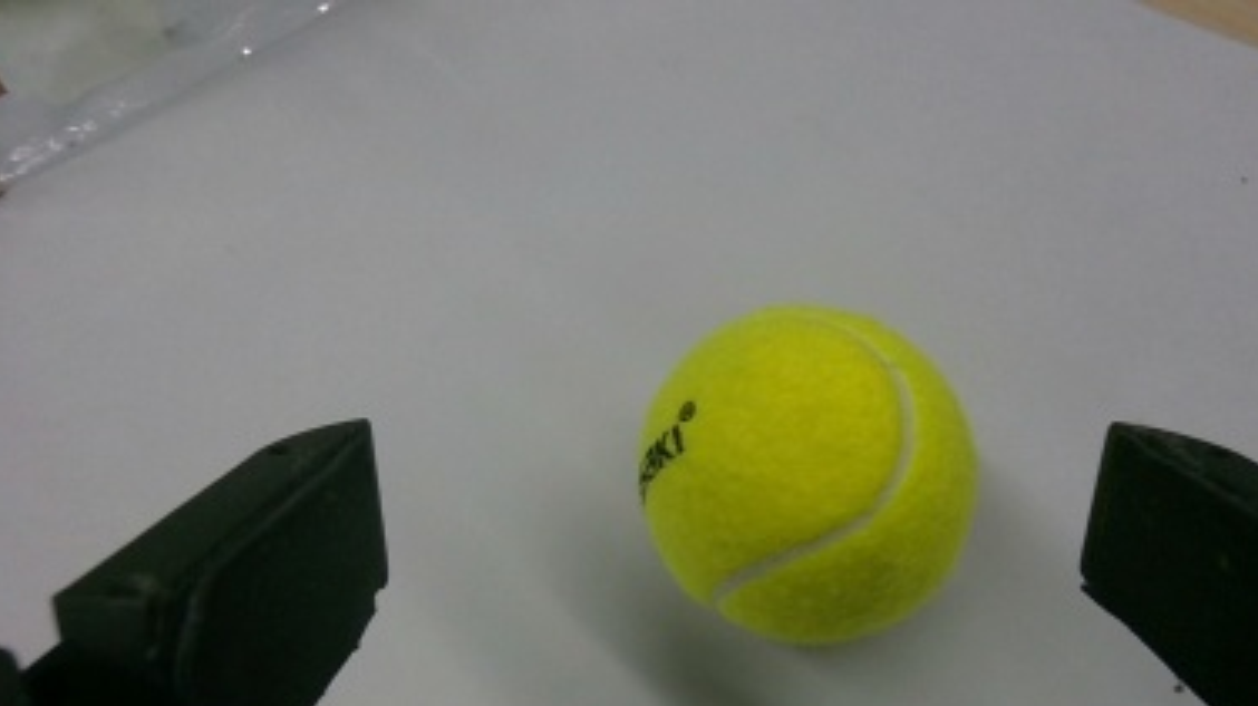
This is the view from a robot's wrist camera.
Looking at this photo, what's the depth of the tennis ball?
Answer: 4.6 inches
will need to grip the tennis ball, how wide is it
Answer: 2.4 inches
